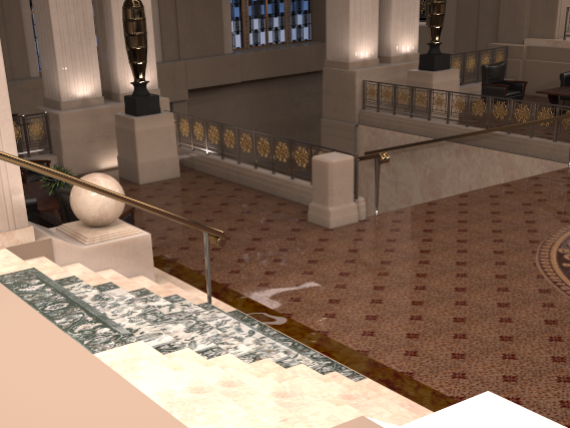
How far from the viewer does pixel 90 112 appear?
14.2 meters

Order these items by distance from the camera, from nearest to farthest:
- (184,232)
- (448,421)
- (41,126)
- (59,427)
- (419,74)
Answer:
(59,427)
(448,421)
(184,232)
(41,126)
(419,74)

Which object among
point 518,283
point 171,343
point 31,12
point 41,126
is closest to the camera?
point 171,343

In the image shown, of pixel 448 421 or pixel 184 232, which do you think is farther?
pixel 184 232

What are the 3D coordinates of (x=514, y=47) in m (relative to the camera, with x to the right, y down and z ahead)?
(4.83, -3.42, 19.94)

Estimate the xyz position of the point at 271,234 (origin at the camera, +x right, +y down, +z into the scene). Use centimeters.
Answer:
(-16, 25, 1074)

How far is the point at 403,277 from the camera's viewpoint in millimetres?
9140

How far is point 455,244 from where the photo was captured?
1014 centimetres

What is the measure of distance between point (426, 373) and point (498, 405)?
2.24 metres

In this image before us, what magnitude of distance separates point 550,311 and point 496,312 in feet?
1.58

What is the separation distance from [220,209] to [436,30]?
6.71 m

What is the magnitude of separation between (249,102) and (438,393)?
61.2ft

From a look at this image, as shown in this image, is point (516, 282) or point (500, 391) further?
point (516, 282)

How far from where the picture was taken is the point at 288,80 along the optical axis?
25.3 meters

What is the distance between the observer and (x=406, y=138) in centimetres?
1636

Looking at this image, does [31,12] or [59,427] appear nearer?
[59,427]

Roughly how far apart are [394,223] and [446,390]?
4.50 m

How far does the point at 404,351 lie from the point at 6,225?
347 cm

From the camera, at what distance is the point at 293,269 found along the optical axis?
948 centimetres

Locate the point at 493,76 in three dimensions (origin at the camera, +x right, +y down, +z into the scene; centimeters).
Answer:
(404, -260, 1824)

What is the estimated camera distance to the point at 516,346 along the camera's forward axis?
7423 mm

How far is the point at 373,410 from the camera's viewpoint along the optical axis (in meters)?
5.47

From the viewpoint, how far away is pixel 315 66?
82.0 feet
